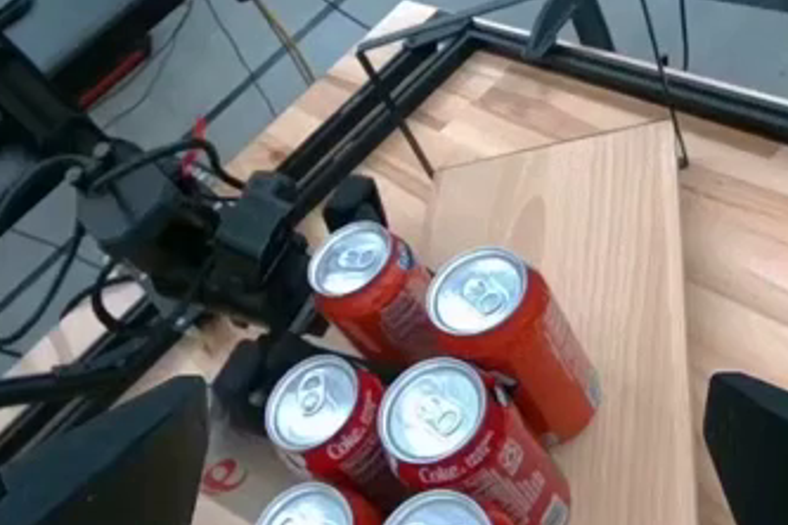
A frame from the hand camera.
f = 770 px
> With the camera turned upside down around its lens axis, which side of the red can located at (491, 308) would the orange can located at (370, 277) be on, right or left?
right
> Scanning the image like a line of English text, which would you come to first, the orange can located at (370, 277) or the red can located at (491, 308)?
the orange can
